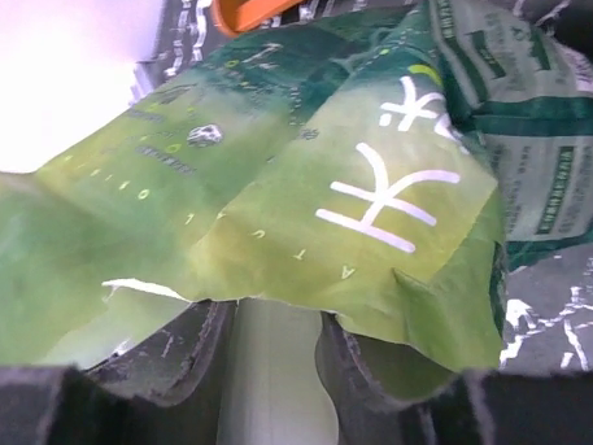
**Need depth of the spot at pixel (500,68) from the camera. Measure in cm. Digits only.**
18.8

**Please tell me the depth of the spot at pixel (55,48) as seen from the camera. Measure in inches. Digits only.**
25.1

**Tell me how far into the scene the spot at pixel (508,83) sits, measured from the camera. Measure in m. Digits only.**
0.186

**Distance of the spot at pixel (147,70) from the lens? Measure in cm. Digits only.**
69.9

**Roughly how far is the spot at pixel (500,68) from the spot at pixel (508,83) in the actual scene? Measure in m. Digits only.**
0.007

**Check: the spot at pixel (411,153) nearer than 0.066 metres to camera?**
nope

